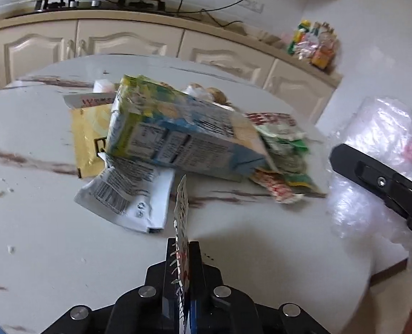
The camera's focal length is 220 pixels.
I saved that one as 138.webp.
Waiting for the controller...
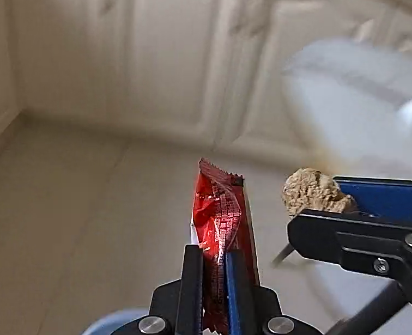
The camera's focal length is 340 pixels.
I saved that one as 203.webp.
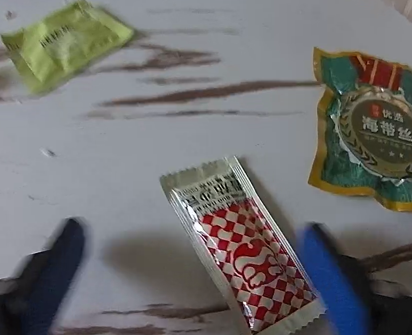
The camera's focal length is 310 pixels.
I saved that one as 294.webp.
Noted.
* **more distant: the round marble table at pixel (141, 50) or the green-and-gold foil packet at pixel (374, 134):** round marble table
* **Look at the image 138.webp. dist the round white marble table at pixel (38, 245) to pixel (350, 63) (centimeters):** 125.3
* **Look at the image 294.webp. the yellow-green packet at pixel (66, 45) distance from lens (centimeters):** 17.8
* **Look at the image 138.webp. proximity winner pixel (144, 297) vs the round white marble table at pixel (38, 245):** pixel (144, 297)
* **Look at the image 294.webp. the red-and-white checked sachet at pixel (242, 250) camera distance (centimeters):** 10.9
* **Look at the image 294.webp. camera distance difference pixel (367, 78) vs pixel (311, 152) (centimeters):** 2.7
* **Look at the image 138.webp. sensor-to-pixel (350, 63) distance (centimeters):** 85.9
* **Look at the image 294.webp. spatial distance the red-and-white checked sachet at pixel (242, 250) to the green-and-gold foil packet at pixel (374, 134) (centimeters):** 8.8
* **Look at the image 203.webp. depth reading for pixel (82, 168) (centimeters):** 127.5
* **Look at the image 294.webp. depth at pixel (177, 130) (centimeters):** 14.3
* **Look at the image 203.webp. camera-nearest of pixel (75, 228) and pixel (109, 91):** pixel (75, 228)
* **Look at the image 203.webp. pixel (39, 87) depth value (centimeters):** 130.2
